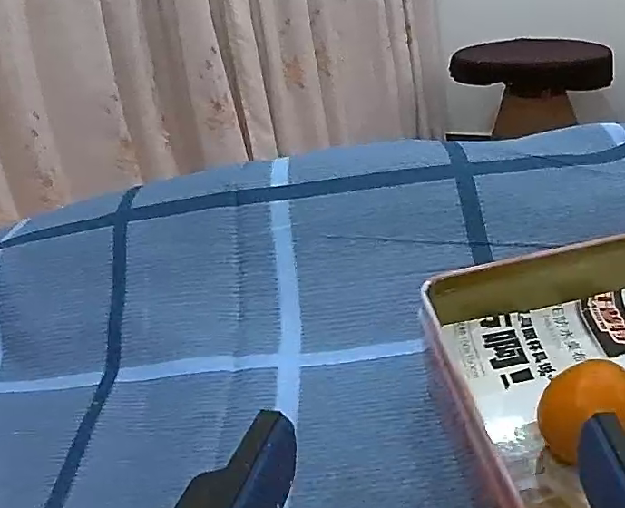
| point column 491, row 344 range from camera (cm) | 22.9 |
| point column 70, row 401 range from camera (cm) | 27.4 |
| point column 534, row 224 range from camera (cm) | 28.3 |
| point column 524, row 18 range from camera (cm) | 218.9 |
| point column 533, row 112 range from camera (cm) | 188.5 |
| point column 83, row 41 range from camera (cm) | 105.3 |
